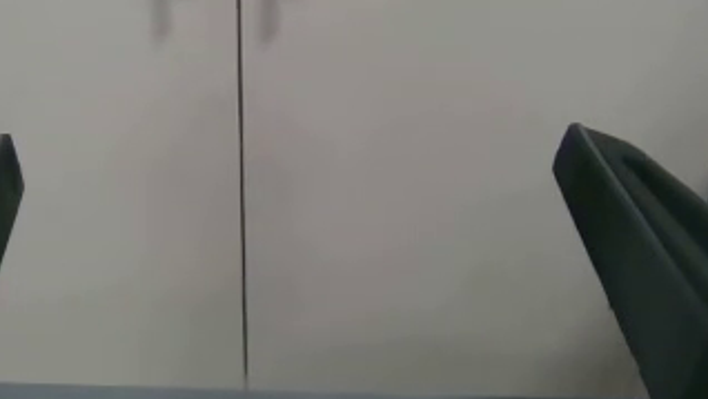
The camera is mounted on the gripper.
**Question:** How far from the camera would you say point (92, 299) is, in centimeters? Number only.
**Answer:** 71.1

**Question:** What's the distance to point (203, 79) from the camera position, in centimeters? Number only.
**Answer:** 58.0

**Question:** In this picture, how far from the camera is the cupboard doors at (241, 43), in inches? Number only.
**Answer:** 22.2

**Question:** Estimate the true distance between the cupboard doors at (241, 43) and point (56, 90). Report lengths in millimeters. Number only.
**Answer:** 159

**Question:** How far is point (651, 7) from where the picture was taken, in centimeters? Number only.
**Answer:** 58.1

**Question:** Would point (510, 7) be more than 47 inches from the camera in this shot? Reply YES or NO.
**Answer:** NO

